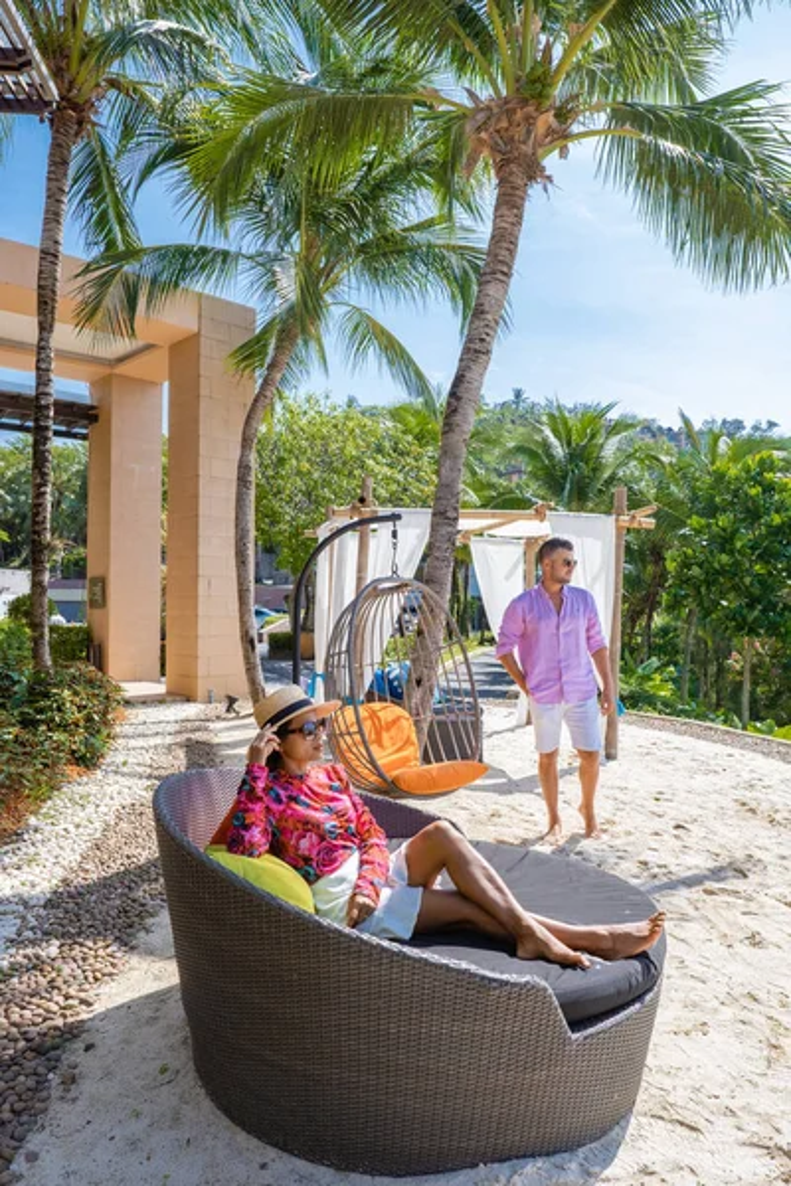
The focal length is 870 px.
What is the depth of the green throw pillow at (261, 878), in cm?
246.1
